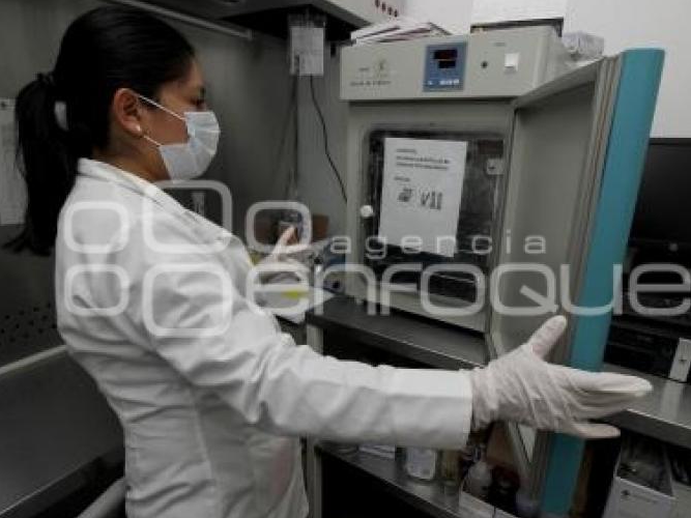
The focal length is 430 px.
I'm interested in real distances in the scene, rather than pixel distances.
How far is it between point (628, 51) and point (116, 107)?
688 mm

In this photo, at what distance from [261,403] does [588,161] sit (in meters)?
0.51

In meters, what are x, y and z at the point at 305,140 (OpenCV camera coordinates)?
(-0.17, -0.49, 1.81)

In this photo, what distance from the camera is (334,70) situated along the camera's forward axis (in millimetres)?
1672

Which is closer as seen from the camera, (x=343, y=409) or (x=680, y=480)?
(x=343, y=409)

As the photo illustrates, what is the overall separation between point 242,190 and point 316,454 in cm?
100

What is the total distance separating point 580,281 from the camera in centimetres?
50

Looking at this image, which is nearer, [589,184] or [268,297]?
[589,184]

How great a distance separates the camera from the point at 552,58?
848mm

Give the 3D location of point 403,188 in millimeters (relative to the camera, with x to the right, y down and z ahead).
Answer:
(146, -178, 1084)

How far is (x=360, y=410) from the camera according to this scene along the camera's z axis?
615 mm

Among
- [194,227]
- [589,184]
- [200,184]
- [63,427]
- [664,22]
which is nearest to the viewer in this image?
[589,184]

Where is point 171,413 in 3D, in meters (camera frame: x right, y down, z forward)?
(-0.28, 0.25, 0.72)

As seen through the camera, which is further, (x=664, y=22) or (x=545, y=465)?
(x=664, y=22)

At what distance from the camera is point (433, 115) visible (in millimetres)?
971

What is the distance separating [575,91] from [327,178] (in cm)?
126

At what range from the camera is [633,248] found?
1.13 metres

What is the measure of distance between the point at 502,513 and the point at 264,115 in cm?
154

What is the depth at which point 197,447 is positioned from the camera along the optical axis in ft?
2.41

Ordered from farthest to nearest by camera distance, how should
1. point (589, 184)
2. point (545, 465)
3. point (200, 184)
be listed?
point (200, 184), point (545, 465), point (589, 184)

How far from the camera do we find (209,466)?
0.75 meters

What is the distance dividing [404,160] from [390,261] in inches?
11.0

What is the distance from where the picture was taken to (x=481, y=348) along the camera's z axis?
998 millimetres
